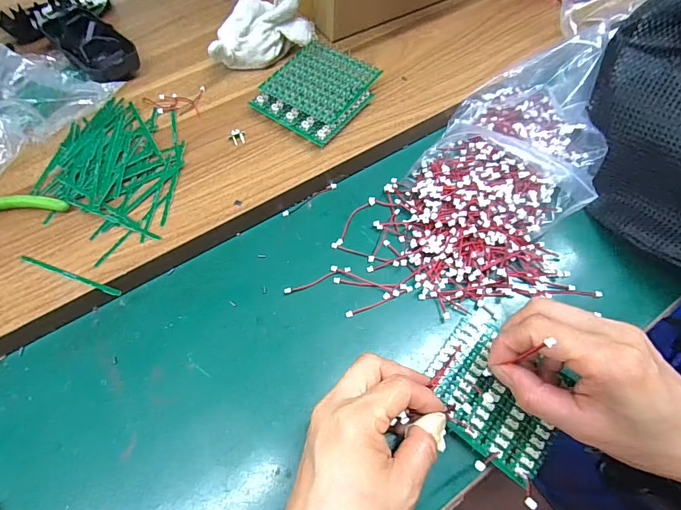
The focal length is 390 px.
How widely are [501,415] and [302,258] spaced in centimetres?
18.6

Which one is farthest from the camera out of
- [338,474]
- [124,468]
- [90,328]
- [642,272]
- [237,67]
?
[237,67]

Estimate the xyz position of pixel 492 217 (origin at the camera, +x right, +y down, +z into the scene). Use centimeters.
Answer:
(12.1, -3.0, 32.3)

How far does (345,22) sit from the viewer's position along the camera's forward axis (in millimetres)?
424

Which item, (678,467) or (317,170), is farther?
(317,170)

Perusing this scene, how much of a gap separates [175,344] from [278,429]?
0.101 metres

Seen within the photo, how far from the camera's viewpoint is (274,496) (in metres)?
0.245

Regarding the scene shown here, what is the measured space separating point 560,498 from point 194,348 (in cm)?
97.6

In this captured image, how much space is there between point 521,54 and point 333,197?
10.25 inches

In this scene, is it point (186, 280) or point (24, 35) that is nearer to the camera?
point (186, 280)

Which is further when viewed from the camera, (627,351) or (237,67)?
(237,67)

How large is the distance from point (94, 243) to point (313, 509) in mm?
248

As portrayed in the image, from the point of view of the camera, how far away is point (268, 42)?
37.9 cm

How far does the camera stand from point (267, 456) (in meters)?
0.256

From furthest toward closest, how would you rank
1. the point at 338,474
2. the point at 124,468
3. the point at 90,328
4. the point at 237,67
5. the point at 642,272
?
the point at 237,67 > the point at 642,272 > the point at 90,328 > the point at 124,468 > the point at 338,474

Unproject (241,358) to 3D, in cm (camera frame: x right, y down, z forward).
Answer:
(-7.6, 7.9, 28.6)

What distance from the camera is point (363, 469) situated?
0.196 meters

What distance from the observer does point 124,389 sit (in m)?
0.270

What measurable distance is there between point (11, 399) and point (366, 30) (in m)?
0.471

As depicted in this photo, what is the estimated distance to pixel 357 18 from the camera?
0.428 metres

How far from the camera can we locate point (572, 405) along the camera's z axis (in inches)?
8.76

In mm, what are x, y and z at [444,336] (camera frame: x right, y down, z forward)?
(78, 63, 301)

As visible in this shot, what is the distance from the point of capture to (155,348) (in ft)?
0.932
